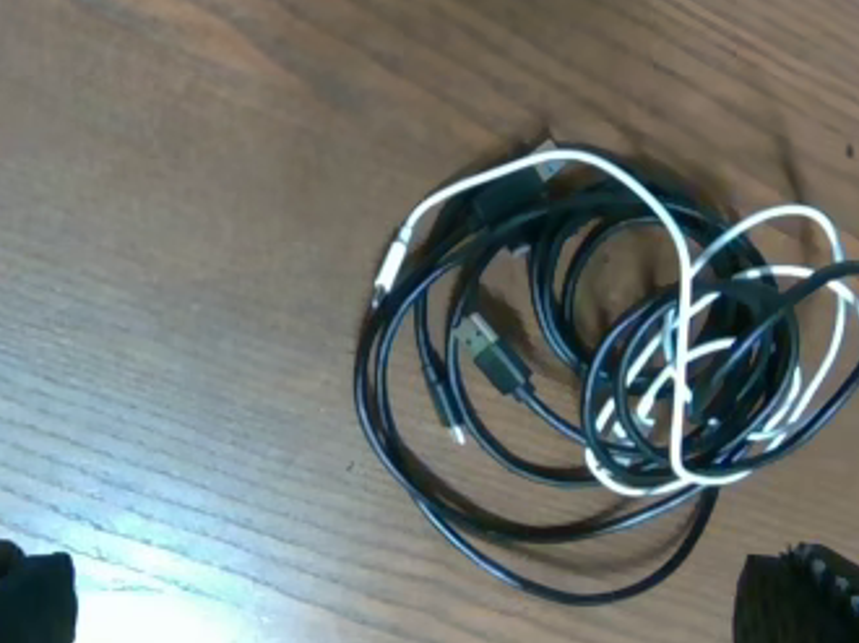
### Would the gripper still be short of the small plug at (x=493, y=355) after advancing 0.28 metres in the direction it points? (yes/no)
no

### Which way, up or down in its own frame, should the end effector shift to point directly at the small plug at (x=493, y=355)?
Shift down.

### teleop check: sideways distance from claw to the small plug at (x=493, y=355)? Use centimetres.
About 3.2 centimetres to the right, I think.

